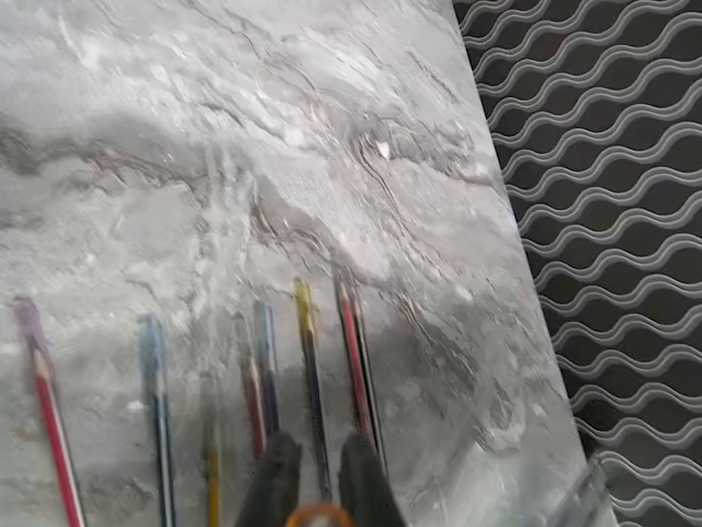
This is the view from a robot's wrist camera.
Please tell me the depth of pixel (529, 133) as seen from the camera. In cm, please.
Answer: 73.7 centimetres
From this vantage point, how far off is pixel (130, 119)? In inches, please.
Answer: 11.3 inches
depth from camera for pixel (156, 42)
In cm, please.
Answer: 31.1 centimetres
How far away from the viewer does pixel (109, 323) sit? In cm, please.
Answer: 25.8 centimetres
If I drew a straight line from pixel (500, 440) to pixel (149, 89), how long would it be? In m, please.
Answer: 0.454 metres
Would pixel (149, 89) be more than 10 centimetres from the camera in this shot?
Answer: Yes
